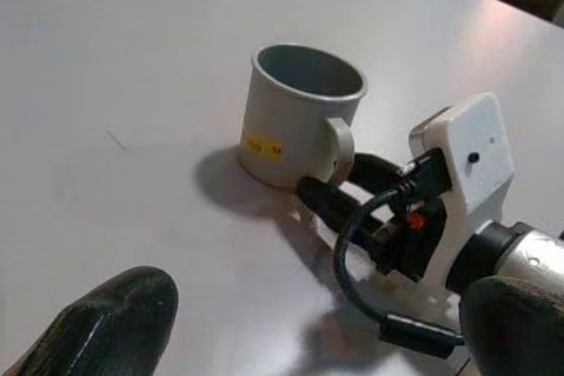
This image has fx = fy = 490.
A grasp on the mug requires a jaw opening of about 7.5 centimetres.
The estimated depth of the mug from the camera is 31.1 centimetres.
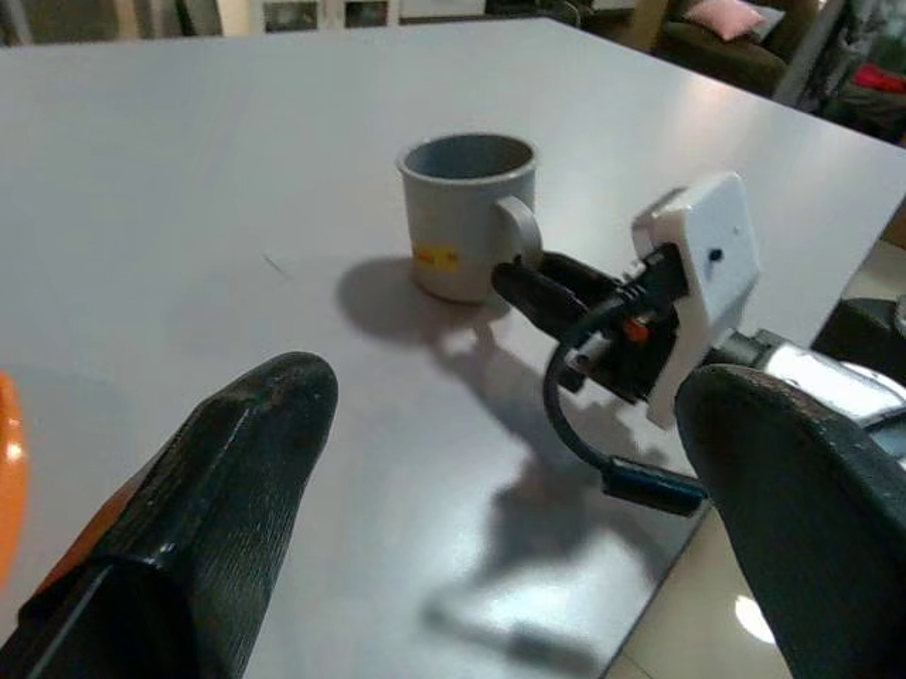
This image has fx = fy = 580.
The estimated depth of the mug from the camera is 30.9 centimetres.
